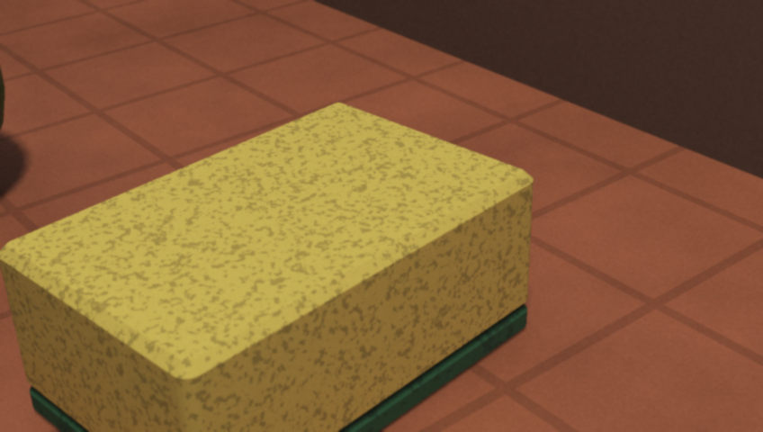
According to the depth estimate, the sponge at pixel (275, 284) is 19.6cm from the camera.
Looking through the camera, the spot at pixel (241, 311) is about 18.9cm away.
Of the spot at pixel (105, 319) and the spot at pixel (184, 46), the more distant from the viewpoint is the spot at pixel (184, 46).
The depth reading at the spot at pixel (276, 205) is 22.2cm.
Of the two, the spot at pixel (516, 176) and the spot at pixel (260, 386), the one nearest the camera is the spot at pixel (260, 386).
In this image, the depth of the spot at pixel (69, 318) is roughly 19.8cm.
